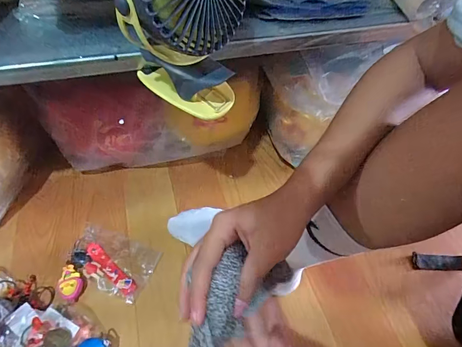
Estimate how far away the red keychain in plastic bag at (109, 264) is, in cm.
49.7
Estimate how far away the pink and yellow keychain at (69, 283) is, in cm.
46.4
